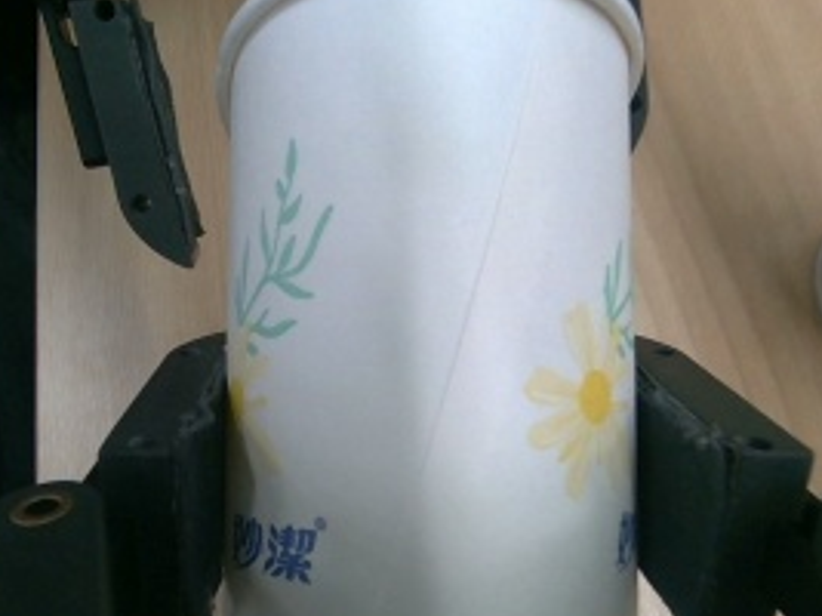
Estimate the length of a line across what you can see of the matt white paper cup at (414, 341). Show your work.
Actual size ≈ 4.9 cm
Endpoints: (232, 341), (629, 341)
Size in the image = 629 - 232 = 397 px
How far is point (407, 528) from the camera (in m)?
0.071
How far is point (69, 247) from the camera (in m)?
0.234
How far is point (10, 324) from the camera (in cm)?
27.1
